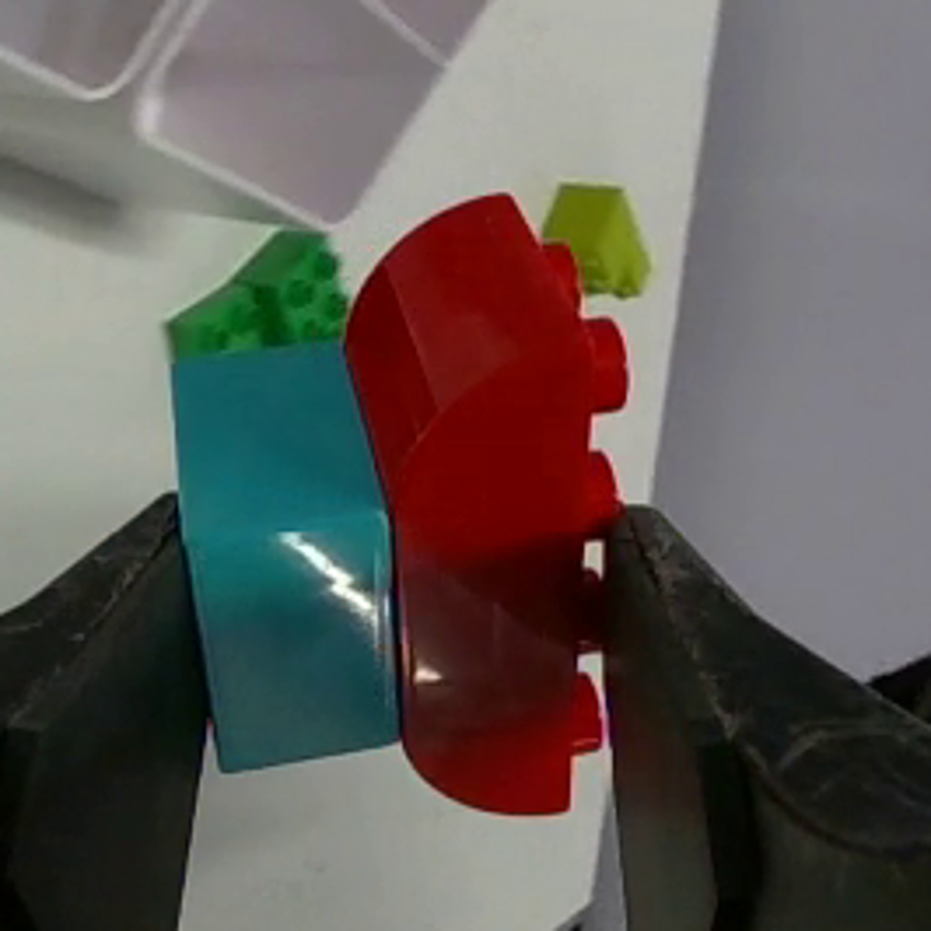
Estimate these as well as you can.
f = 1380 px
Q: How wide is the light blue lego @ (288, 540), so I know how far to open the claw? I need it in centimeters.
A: About 1.8 centimeters.
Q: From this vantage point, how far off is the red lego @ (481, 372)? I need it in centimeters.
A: About 12.6 centimeters.
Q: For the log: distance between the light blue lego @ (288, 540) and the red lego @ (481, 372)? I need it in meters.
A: About 0.024 meters.
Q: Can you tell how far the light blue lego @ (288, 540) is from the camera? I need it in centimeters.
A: About 12.7 centimeters.
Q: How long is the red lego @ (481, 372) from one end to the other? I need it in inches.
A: About 2.6 inches.
